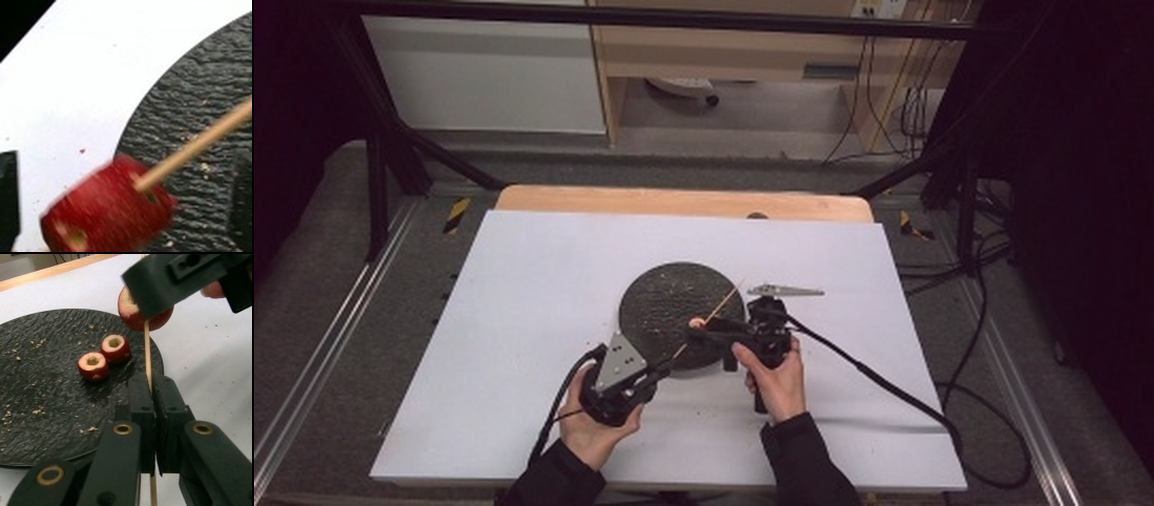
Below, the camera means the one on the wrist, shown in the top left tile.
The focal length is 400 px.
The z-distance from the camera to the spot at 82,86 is 37.0 cm.
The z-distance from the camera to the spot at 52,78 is 41.2 cm.
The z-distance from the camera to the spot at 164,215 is 10.8 cm.
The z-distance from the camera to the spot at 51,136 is 34.7 cm.
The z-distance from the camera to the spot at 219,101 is 24.4 cm.
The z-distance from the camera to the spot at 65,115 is 35.3 cm.
